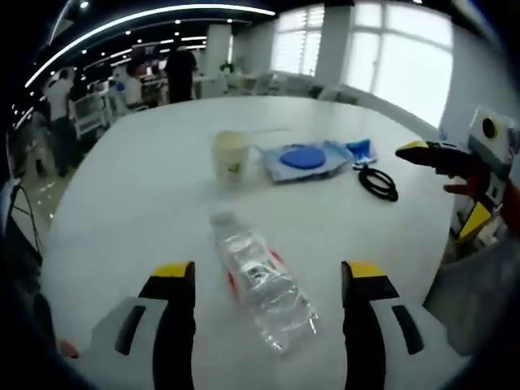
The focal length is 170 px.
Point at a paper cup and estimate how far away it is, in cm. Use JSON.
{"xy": [230, 144], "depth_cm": 25.2}
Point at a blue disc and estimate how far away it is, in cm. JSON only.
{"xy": [305, 158], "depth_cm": 36.2}
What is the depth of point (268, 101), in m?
0.872
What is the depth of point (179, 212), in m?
0.233
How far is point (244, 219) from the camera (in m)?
0.239
